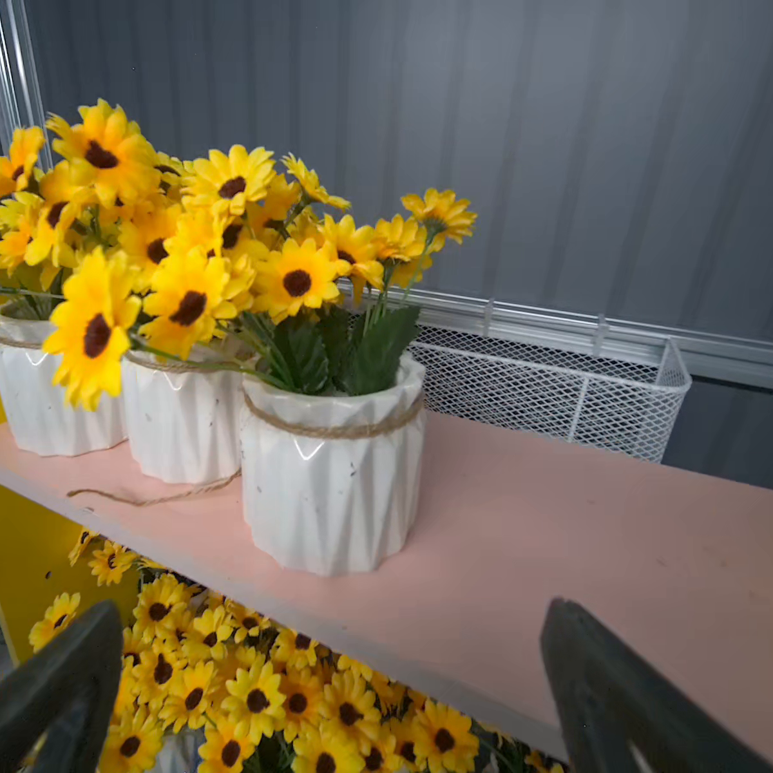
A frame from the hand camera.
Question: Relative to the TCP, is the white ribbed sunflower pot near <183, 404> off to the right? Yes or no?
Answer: No

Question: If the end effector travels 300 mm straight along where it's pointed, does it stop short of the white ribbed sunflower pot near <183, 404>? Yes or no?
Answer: No

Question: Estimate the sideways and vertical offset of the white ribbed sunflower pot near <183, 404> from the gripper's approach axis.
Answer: 83 mm left and 25 mm down

